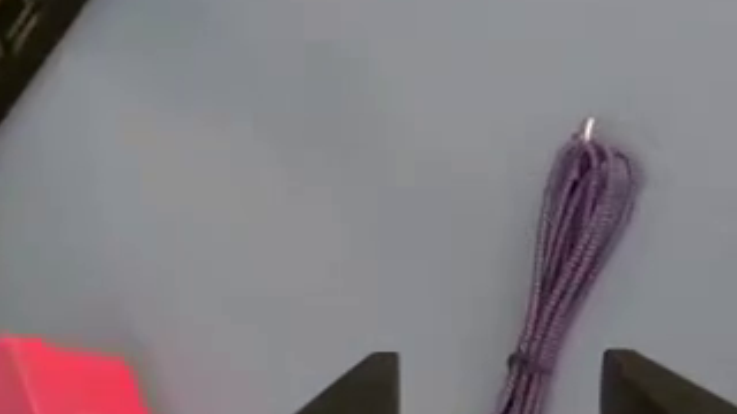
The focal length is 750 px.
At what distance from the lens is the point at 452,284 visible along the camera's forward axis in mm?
318

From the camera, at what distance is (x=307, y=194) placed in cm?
38.1

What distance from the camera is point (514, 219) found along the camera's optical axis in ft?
0.997

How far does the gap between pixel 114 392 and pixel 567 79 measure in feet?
0.963

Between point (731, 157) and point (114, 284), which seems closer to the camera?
point (731, 157)

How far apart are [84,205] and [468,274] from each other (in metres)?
0.298

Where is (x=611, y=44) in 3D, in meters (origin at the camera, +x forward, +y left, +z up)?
(0.291, -0.096, 0.064)

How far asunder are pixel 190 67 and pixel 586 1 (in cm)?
24.7

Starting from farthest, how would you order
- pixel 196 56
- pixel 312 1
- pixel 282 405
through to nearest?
pixel 196 56
pixel 312 1
pixel 282 405

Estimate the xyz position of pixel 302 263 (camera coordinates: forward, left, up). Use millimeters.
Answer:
(375, 31, -28)

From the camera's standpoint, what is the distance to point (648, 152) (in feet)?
0.895

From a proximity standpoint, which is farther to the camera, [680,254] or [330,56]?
[330,56]

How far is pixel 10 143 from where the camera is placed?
1.904 ft

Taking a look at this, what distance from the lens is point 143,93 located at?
0.484 metres

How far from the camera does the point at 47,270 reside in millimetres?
521

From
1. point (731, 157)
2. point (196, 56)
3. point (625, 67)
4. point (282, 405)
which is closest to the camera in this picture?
point (731, 157)

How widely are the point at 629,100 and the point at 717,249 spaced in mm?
67

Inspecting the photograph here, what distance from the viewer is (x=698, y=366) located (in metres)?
0.247

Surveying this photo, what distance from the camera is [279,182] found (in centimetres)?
39.4

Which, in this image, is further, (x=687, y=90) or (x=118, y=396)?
(x=118, y=396)

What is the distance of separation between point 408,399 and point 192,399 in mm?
144

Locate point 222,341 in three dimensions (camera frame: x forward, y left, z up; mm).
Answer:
(401, 76, -72)

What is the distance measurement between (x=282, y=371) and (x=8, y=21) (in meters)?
0.366
